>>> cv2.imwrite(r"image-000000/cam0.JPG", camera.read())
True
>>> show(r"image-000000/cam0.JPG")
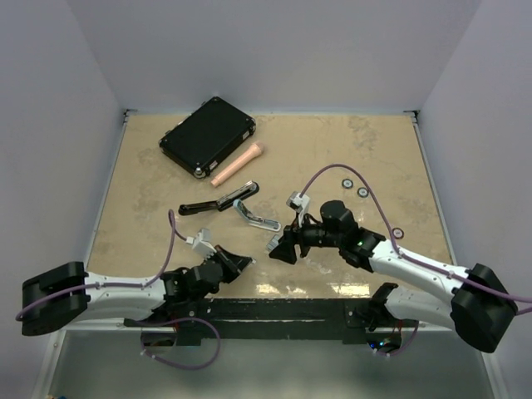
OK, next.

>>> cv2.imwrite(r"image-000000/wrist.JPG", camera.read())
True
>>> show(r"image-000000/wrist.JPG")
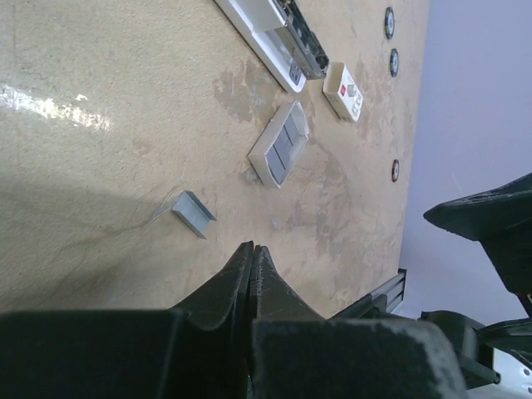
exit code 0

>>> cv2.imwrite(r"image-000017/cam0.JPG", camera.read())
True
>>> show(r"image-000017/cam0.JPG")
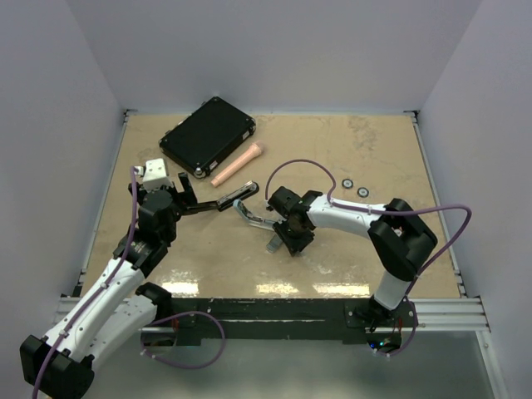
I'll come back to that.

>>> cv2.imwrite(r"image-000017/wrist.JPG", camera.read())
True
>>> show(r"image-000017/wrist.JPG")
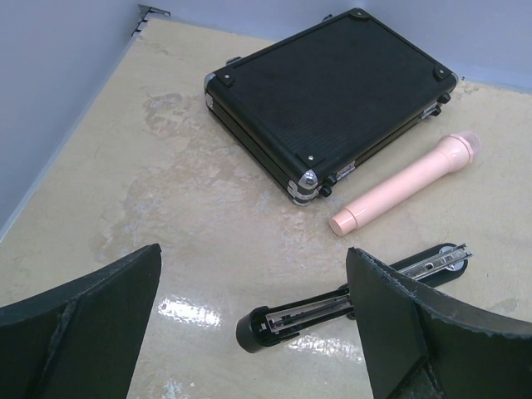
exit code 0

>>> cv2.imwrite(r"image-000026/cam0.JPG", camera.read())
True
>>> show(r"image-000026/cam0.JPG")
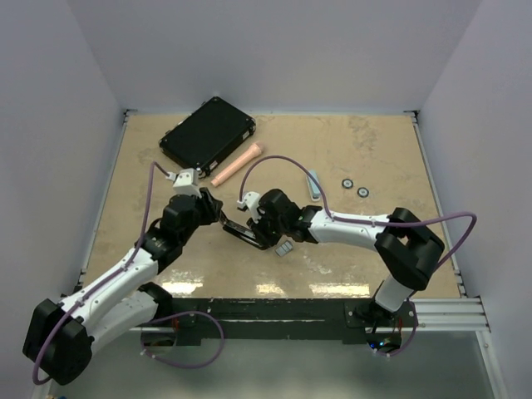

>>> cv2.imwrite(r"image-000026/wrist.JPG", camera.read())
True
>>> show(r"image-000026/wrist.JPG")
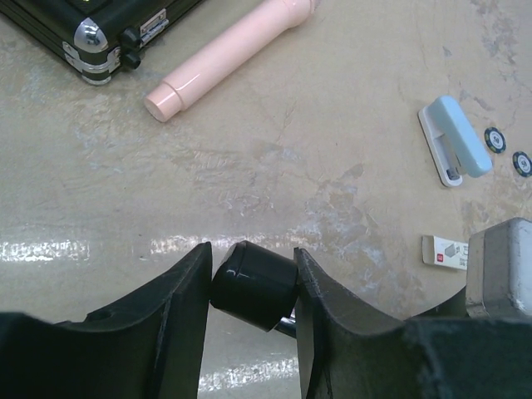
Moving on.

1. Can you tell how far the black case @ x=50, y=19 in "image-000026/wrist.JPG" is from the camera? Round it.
The depth is 0.22 meters.
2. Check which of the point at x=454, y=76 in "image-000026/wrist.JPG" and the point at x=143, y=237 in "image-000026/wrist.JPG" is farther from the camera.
The point at x=454, y=76 in "image-000026/wrist.JPG", I'd say.
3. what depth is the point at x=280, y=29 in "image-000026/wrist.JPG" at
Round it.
Its depth is about 0.33 meters.
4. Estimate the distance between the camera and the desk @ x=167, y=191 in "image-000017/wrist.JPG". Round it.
0.39 meters from the camera.
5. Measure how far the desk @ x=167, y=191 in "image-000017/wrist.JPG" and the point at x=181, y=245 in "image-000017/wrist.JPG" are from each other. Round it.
About 0.07 meters, straight-line.
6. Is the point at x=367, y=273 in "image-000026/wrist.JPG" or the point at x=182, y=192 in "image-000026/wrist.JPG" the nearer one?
The point at x=182, y=192 in "image-000026/wrist.JPG" is closer to the camera.
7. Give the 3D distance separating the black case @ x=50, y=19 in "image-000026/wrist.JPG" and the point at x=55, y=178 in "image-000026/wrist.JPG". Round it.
Close to 0.11 meters.
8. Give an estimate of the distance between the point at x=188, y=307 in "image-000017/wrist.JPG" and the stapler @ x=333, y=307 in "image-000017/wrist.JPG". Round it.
~0.15 meters
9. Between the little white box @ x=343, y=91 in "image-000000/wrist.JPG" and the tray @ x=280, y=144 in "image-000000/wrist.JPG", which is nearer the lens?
Pretty sure it's the tray.
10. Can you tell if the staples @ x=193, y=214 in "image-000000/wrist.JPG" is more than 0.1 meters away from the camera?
yes
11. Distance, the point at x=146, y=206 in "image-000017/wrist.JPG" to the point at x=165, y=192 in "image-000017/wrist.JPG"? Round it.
It comes to 0.03 meters.
